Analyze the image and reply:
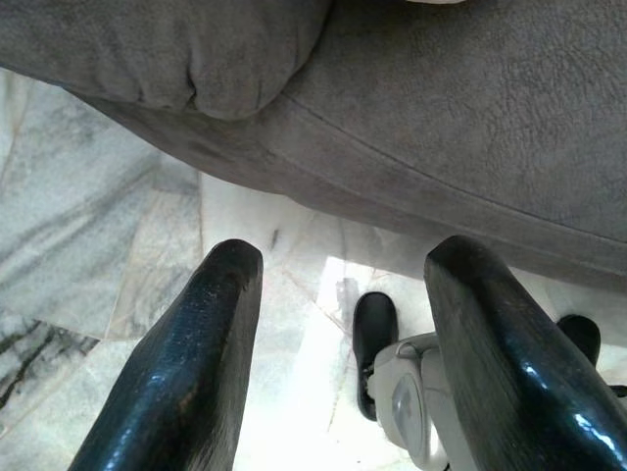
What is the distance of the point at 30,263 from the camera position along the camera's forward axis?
683 millimetres

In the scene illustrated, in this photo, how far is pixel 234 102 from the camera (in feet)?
0.66

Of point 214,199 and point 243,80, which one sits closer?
point 243,80

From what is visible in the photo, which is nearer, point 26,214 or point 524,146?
point 524,146

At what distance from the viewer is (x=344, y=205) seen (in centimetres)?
33.4

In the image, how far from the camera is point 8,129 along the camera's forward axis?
0.73 meters

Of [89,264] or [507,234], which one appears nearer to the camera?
[507,234]

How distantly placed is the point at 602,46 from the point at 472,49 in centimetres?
6.4

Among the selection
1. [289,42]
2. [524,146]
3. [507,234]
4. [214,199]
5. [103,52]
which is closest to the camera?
[103,52]

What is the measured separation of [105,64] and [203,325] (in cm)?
15.1

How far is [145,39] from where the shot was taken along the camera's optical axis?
159 millimetres

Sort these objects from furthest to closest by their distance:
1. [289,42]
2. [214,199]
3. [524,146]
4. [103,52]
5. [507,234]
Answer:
1. [214,199]
2. [507,234]
3. [524,146]
4. [289,42]
5. [103,52]

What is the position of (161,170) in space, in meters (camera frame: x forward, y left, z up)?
(0.685, 0.272, 0.106)

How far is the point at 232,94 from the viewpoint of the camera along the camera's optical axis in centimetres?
19.4

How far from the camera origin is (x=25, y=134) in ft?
2.37

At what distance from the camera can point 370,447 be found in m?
0.61

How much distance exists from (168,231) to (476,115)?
22.23 inches

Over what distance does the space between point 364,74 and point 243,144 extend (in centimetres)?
10.4

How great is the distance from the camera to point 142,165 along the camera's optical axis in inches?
27.13

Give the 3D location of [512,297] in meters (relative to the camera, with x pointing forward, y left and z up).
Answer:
(0.071, -0.035, -0.012)

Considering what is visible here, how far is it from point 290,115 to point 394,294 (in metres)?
0.45

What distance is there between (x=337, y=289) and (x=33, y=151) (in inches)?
23.72

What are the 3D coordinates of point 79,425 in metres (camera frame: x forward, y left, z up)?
(0.638, 0.387, -0.316)
